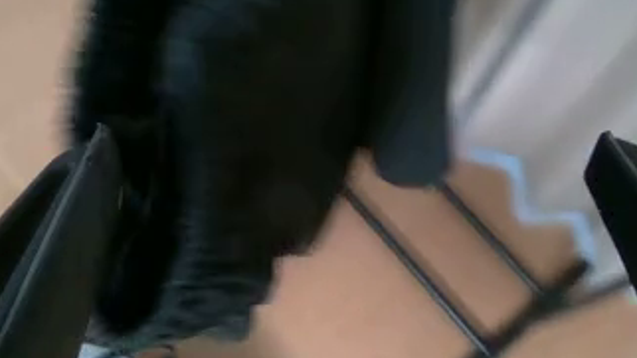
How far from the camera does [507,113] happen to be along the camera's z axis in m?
1.221

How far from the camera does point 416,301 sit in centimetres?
125.5

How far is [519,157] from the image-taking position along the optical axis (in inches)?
53.25

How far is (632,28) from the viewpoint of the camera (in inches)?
36.23

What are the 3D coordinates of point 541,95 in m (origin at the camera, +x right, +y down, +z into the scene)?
(0.389, -0.145, 1.134)

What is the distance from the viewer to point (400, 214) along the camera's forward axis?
4.321 feet

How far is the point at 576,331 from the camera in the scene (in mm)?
1252

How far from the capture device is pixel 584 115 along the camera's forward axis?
107.5cm

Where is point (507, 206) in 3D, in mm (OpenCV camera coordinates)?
(391, 57, 1339)

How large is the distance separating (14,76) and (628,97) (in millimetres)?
1174

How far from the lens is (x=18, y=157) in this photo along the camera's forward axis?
4.252 feet

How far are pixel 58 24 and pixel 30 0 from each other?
0.296 ft

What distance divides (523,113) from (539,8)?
289 millimetres

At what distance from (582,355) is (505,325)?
156mm

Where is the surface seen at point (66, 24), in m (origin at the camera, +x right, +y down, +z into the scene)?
(-0.553, -0.338, 1.402)

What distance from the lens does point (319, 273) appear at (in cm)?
126.5

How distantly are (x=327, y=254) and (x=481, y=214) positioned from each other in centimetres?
33.0
